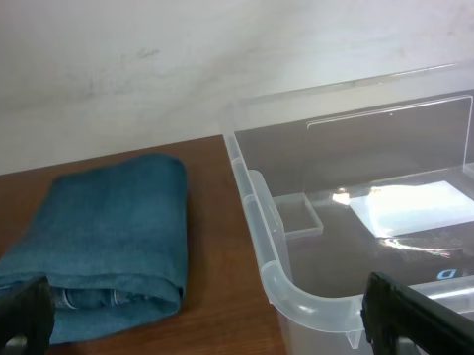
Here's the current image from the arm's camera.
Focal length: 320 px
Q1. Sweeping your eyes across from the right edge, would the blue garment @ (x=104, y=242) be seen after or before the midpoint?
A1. After

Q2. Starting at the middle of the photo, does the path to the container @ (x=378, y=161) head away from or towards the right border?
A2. Towards

